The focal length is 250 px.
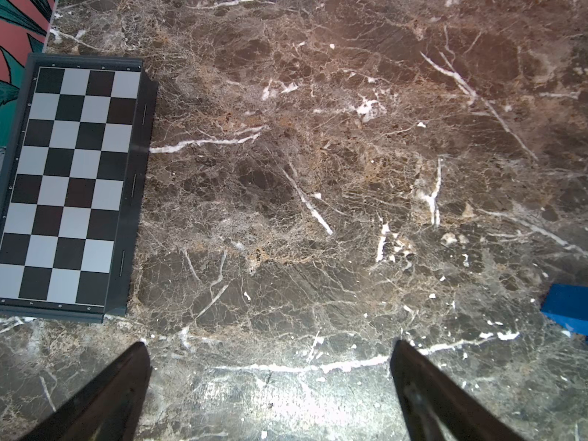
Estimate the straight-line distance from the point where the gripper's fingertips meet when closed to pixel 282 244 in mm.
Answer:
172

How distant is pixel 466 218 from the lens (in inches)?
11.28

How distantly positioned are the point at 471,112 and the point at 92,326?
0.468m

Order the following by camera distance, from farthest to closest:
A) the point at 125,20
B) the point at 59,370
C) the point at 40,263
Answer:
the point at 125,20 > the point at 59,370 > the point at 40,263

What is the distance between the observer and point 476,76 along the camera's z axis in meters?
0.309

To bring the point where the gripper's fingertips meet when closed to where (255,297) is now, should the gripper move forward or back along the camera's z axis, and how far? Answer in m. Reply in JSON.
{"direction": "forward", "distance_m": 0.161}

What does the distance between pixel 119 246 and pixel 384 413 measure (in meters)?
0.298

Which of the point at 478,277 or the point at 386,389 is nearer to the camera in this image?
the point at 386,389

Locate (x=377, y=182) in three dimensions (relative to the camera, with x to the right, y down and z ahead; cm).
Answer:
(9.0, -3.9, 28.3)

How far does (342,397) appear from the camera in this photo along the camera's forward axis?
9.94 inches

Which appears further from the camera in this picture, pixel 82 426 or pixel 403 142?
pixel 403 142

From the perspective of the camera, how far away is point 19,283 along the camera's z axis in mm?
204

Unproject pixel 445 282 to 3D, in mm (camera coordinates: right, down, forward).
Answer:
(154, 60, 276)

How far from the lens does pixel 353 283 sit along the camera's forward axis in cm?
26.7

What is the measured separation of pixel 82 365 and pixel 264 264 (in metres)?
0.206

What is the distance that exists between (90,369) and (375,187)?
345 millimetres

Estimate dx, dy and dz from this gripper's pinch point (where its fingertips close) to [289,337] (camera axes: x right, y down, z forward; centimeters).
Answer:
(0.4, 6.3, 15.9)

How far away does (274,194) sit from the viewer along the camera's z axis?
10.71 inches

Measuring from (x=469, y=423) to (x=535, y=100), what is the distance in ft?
1.242

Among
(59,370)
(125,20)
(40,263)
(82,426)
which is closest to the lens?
(82,426)

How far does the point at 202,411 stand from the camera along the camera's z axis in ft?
0.782

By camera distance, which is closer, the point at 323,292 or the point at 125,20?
the point at 323,292

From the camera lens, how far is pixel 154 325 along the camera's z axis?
0.244 metres

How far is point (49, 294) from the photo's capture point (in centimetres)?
20.5

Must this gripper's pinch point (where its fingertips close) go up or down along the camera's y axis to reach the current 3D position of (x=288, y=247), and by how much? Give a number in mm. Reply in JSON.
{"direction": "up", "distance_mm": 21}

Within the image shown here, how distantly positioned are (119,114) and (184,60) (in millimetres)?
106

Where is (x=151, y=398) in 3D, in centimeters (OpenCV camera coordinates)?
(-14.1, 16.5, 23.5)
